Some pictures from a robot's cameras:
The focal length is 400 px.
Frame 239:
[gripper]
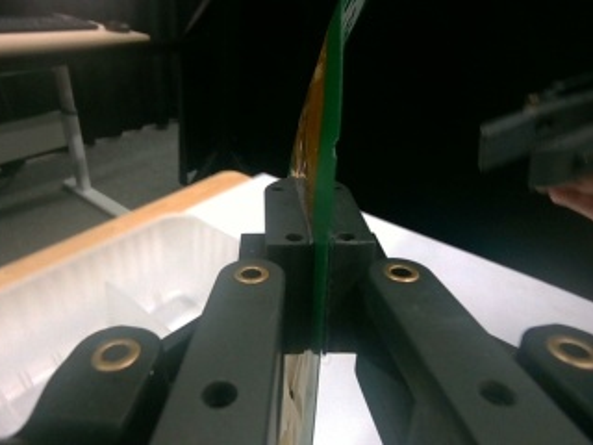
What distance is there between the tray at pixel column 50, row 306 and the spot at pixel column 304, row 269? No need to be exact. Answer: about 29cm
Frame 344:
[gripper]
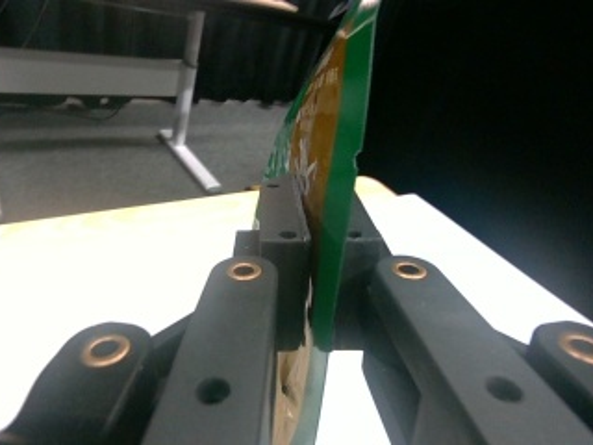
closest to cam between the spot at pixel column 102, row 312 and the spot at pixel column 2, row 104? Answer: the spot at pixel column 102, row 312
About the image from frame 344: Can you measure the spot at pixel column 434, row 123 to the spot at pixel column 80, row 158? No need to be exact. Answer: about 129cm
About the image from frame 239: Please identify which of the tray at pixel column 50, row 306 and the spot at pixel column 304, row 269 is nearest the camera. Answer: the spot at pixel column 304, row 269
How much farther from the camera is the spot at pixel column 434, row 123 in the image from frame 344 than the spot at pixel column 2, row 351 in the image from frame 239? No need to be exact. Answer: 94cm
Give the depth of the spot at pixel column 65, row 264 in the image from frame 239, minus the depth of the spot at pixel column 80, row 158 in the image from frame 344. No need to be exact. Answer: -122cm
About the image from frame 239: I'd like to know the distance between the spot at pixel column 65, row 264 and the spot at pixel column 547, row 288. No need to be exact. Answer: about 52cm
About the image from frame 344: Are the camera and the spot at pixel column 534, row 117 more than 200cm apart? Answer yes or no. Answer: no
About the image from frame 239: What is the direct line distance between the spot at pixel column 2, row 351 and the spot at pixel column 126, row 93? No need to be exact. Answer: about 230cm
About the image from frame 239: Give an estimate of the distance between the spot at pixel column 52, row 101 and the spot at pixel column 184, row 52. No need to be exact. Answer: about 91cm
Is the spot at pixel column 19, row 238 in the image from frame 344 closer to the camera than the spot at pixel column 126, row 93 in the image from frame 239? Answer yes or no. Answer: yes
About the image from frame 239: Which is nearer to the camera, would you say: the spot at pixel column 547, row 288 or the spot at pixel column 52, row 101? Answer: the spot at pixel column 547, row 288
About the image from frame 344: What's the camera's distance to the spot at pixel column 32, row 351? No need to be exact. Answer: about 23cm
